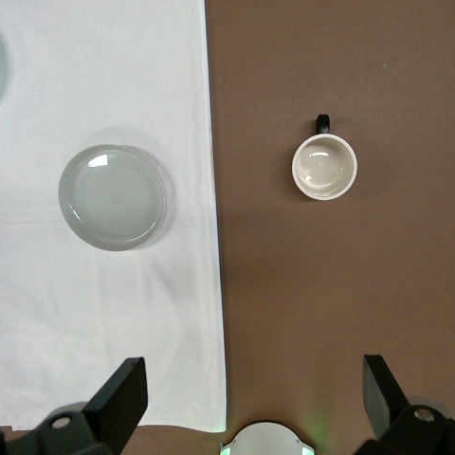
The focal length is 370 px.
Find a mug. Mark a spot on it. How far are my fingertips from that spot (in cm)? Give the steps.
Where the fingertips would meet: at (255, 362), depth ≈ 16.4 cm
Mug: at (324, 165), depth ≈ 61.4 cm
Forward = object depth − fingertip depth = 61.4 − 16.4 = 45.0 cm
Right of the fingertips ≈ 8.7 cm
Down from the fingertips ≈ -16.6 cm
Distance = √(forward² + right² + down²) = √(45.0² + 8.7² + (-16.6)²) = 48.7 cm
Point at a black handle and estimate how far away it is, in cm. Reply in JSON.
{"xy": [321, 118], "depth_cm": 57.6}
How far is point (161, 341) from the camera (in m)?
0.69
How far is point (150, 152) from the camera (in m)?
0.62
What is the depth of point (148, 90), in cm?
60.2
